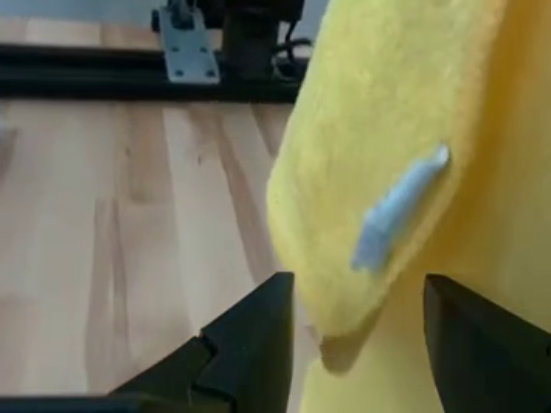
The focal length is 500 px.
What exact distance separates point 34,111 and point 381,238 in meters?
0.433

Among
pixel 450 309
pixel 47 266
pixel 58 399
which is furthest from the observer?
pixel 47 266

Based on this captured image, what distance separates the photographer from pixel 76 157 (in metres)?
0.416

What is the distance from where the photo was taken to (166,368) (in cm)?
6.5

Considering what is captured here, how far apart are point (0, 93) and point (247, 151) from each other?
0.734 feet

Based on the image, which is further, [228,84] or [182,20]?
[182,20]

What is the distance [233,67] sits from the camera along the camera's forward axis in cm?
51.0

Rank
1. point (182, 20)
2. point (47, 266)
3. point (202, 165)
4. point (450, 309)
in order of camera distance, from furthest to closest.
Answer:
point (182, 20)
point (202, 165)
point (47, 266)
point (450, 309)

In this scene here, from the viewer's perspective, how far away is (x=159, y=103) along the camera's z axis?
49.5cm

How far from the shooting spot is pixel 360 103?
0.110 m

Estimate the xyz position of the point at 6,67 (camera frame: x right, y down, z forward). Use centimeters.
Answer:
(-24.5, -12.7, 47.8)

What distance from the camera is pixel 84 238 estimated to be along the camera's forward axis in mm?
351

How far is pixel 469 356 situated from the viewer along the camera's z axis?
7.8 centimetres

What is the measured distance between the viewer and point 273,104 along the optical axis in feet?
1.717

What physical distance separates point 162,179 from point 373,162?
321mm

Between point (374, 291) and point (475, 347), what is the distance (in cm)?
3.2

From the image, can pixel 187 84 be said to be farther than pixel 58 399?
Yes

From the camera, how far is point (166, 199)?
391 mm

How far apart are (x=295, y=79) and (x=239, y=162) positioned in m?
0.134

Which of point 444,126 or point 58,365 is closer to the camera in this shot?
point 444,126

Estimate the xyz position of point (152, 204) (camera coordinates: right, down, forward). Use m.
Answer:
(-0.091, -0.002, 0.386)

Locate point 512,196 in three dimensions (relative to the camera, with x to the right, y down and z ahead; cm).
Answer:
(5.2, -0.2, 10.6)

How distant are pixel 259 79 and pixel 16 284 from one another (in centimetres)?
29.8
